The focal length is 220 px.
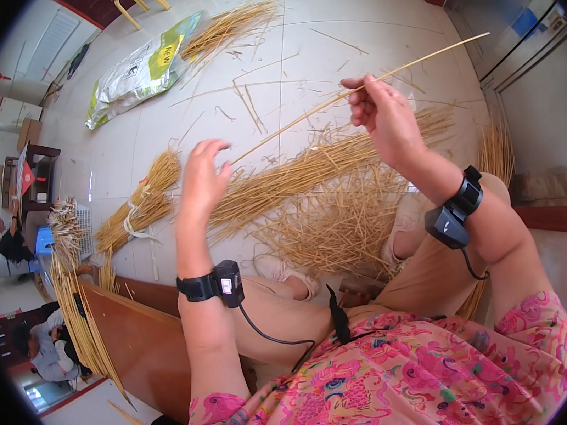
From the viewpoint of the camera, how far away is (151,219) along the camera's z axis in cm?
82.0

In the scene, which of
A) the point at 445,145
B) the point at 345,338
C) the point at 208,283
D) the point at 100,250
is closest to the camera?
the point at 208,283

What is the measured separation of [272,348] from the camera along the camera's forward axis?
15.03 inches

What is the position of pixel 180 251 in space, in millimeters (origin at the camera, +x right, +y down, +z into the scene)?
(-146, 57, 283)

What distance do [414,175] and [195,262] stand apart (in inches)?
12.22

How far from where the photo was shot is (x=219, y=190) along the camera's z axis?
1.012ft

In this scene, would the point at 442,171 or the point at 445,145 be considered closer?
the point at 442,171

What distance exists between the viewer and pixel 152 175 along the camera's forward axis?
0.806 m

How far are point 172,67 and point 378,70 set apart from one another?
0.891 meters

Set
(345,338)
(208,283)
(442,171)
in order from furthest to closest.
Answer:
(345,338) → (208,283) → (442,171)

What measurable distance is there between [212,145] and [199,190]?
82mm

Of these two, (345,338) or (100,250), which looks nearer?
(345,338)

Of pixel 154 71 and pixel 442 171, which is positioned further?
pixel 154 71

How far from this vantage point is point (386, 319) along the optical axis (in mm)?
345

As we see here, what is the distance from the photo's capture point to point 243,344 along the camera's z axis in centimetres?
37.3

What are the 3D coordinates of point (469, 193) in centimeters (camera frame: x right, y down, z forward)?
(22.1, -2.2, 19.0)

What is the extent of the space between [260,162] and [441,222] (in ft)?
2.104

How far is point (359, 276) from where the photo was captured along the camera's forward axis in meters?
0.643

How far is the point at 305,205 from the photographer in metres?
0.725

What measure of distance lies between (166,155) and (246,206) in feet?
1.392

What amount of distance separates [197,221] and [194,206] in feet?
0.068

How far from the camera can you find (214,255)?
77.3cm

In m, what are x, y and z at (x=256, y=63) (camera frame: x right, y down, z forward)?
(-0.124, -0.630, 0.762)
